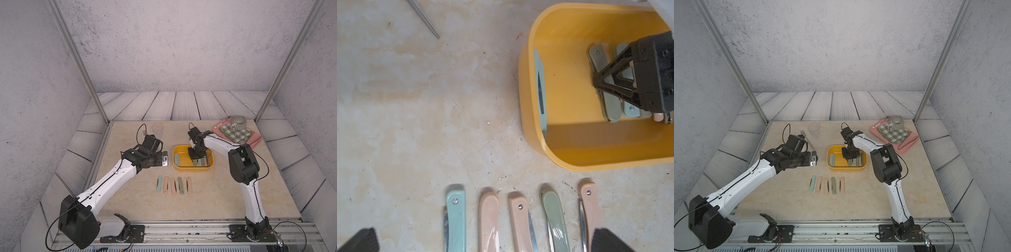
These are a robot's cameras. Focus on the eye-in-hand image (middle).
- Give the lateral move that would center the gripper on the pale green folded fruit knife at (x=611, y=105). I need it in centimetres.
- From here, 17.8 centimetres right.
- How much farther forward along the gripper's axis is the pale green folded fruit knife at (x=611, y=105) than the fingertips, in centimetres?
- Estimated 19.5 centimetres.
